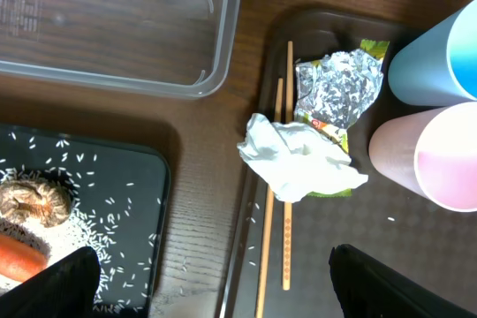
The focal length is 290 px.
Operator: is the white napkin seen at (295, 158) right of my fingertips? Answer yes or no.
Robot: yes
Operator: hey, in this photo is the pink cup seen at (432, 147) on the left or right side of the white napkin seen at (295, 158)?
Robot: right
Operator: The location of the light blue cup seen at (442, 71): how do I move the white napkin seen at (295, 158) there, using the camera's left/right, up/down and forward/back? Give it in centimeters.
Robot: right by 9.0 cm / up by 6.1 cm / back by 4.7 cm
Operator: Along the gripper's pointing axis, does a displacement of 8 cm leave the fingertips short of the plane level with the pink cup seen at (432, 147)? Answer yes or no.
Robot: yes
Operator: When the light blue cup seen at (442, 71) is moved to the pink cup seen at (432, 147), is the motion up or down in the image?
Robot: down
